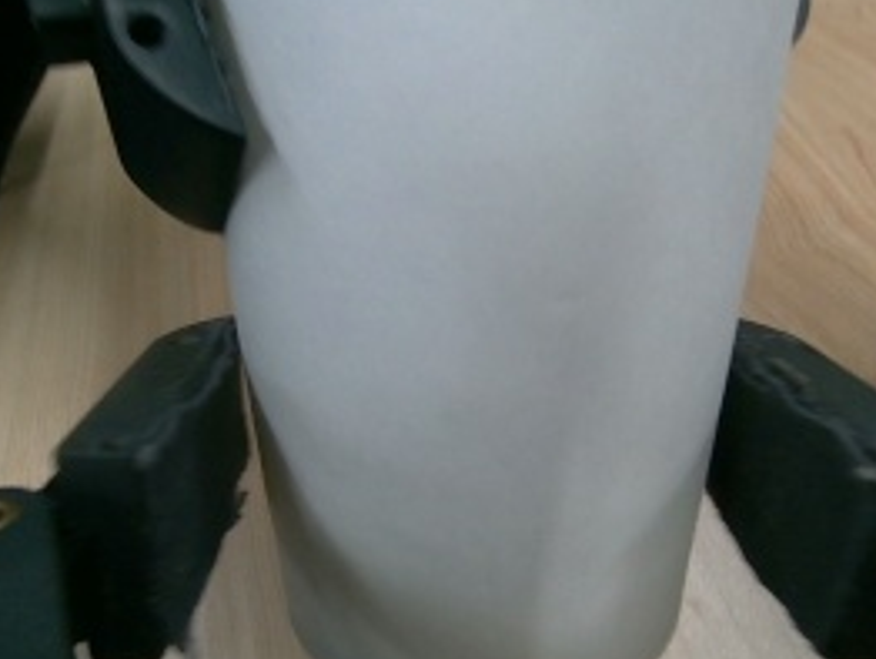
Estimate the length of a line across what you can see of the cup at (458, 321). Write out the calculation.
Real size ≈ 5.1 cm
Opposite edges: (239, 321), (737, 321)
Size in pixels = 737 - 239 = 498 px
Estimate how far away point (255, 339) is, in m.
0.076
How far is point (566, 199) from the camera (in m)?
0.058
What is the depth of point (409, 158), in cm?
5.7
